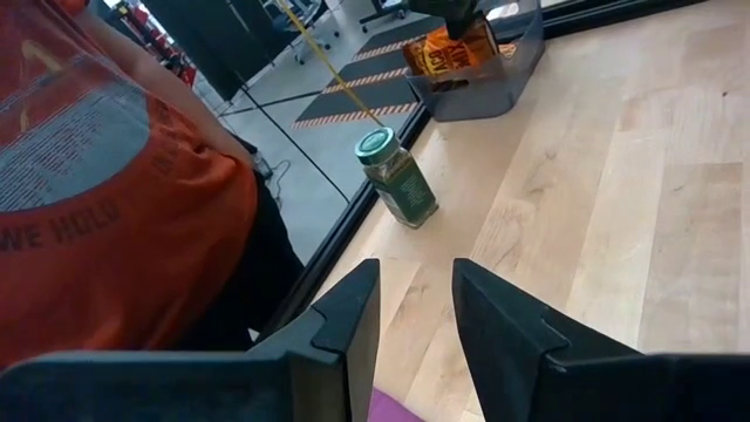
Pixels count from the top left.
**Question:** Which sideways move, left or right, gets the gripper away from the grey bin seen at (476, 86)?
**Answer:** Left.

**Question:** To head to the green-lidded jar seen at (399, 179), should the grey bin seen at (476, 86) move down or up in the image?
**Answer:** Down.

